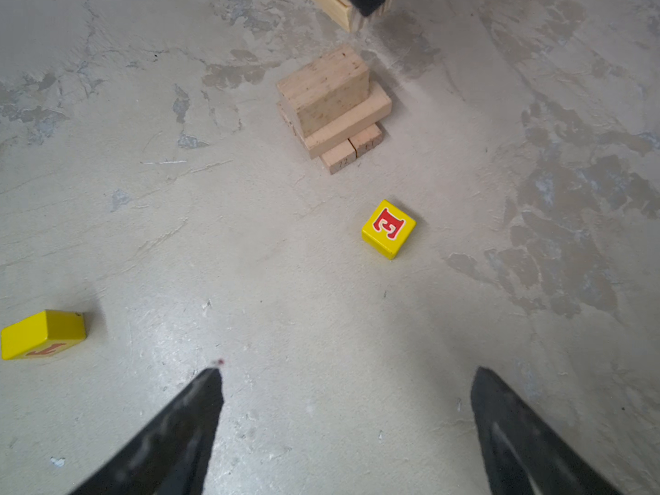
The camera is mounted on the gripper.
From the tips of the fingers, how far is it to the yellow block at (x=46, y=332)? (Unit: cm) Digits only. 21.4
How far across, left or right, is the lettered yellow cube at (x=387, y=229) from the jaws? (Unit: cm) 3.0 to the right
How far forward until the jaws are level with the lettered yellow cube at (x=387, y=229)? (Unit: cm) Digits only. 12.9
